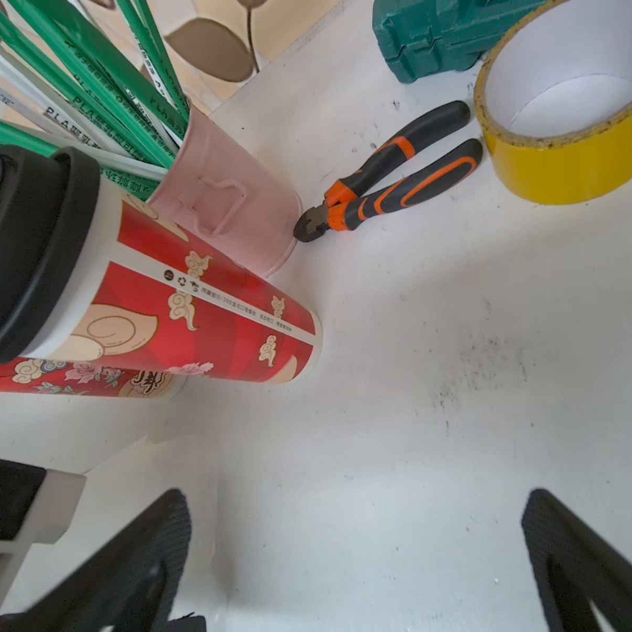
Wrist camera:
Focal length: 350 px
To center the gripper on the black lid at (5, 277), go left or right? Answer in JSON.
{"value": "left"}
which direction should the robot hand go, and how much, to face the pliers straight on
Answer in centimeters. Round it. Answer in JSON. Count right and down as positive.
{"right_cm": 0, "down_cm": -3}
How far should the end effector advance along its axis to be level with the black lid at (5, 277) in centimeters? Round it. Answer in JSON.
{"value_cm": 5}
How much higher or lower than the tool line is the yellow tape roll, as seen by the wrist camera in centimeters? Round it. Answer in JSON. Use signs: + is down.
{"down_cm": -10}
